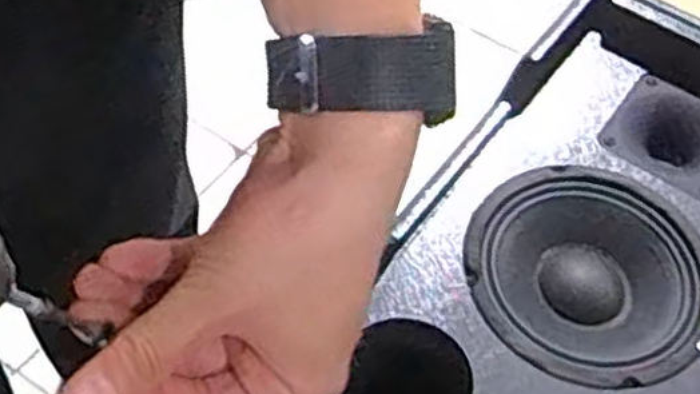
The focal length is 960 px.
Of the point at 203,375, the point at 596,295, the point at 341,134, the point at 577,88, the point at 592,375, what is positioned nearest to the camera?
the point at 341,134

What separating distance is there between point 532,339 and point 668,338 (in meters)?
0.091

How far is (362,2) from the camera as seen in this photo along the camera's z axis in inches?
12.45

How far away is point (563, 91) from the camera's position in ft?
2.343

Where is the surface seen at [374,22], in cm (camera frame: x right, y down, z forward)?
(0.8, -5.9, 32.0)

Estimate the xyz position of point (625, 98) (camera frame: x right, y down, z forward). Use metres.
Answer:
(0.211, -0.075, 0.718)

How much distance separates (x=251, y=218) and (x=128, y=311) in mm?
57

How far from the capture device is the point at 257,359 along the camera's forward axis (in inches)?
13.68

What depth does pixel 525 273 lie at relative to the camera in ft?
2.055

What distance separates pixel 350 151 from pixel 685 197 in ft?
1.348

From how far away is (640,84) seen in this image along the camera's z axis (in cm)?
72.4

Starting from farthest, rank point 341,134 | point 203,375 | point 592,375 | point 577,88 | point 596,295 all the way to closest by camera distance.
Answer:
point 577,88, point 596,295, point 592,375, point 203,375, point 341,134

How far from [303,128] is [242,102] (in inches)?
39.90

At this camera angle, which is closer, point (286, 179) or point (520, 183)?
point (286, 179)

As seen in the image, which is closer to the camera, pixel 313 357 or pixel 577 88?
pixel 313 357

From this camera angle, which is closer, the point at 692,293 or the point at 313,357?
the point at 313,357

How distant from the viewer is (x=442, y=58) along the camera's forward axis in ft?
1.065

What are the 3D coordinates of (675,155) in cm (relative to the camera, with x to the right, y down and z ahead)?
(23.8, -3.0, 68.9)

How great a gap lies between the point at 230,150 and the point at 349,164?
1.028 m

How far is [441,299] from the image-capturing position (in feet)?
1.949

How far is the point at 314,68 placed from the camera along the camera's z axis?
313mm

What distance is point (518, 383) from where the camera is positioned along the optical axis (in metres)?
0.557
